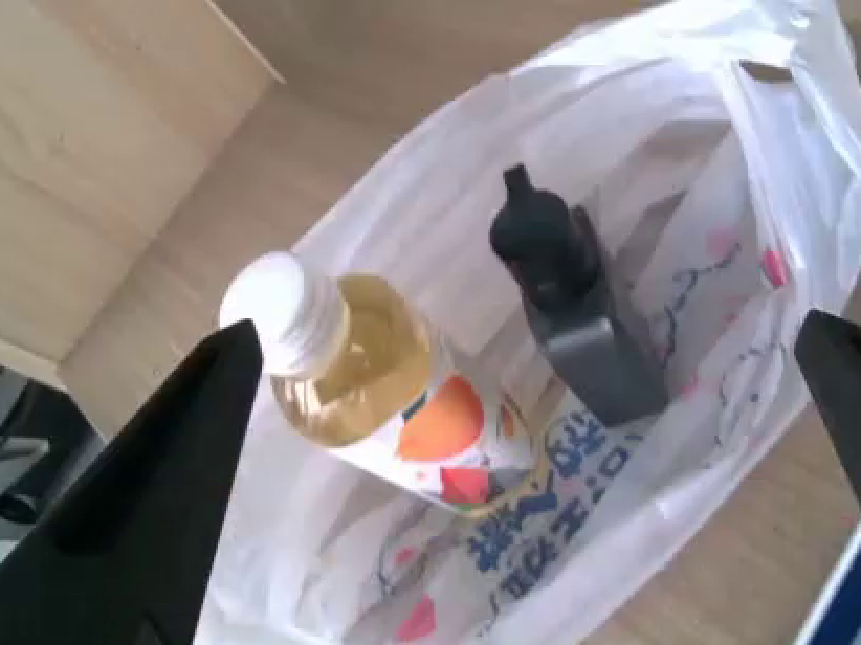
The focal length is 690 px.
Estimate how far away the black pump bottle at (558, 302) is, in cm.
27.3
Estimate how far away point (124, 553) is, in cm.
7.5
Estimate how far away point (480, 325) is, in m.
0.377
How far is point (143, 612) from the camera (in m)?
0.077
